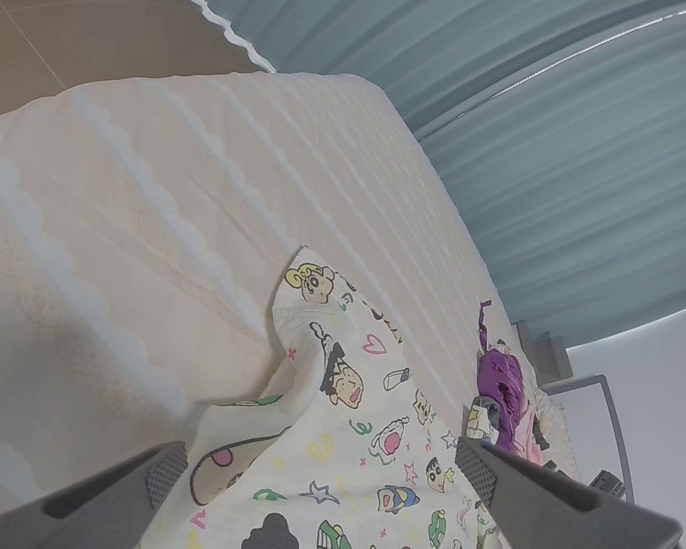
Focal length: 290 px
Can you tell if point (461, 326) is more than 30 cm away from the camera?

Yes.

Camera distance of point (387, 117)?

82.5 cm.

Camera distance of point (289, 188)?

27.5 cm.

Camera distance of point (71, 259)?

10.6 cm.

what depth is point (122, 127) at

15.5 cm.

